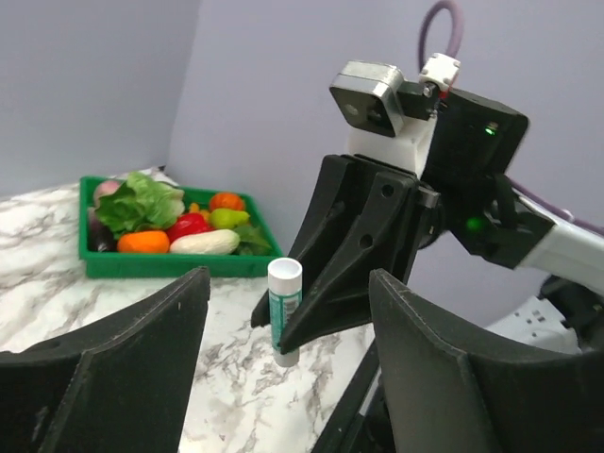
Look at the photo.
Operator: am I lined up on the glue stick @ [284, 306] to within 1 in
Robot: no
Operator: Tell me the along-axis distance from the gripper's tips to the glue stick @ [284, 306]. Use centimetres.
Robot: 2.1 cm
